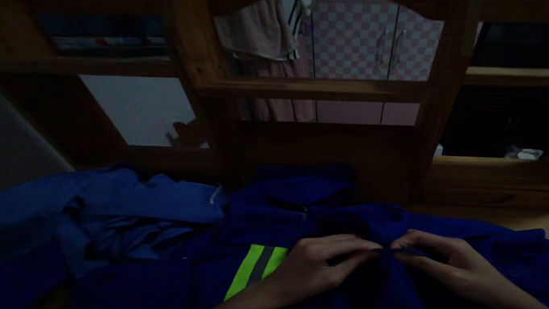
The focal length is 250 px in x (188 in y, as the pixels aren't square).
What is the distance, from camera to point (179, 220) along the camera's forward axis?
0.398 metres

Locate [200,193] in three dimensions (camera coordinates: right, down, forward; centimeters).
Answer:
(-11.9, 8.8, 45.2)

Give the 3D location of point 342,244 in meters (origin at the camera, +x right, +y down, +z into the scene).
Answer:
(0.062, 0.113, 0.219)

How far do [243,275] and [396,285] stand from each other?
189 mm

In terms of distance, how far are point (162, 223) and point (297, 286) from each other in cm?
25.5

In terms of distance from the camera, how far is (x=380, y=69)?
4.649 ft

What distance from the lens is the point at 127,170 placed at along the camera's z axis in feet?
1.596

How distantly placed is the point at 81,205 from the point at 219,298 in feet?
0.864

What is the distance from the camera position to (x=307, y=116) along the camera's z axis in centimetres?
156.5

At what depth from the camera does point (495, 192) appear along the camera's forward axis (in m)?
0.386

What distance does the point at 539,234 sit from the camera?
23.9 cm

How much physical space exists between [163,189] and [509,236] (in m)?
0.512

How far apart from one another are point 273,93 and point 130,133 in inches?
37.79

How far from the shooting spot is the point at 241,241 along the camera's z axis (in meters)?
0.347

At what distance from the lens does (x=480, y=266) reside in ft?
0.567

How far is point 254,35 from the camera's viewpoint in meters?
1.206

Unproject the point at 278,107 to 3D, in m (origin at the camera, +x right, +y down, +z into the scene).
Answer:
(0.035, -0.307, 1.409)
